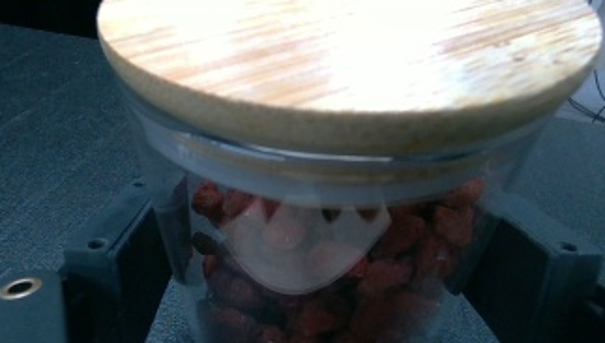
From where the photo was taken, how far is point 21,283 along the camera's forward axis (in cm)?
6.2

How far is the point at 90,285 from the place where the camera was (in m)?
0.070

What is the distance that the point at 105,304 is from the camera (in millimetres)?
71

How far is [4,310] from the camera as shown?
5.6 cm

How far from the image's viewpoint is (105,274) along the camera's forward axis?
0.069 meters

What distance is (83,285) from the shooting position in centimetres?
6.9
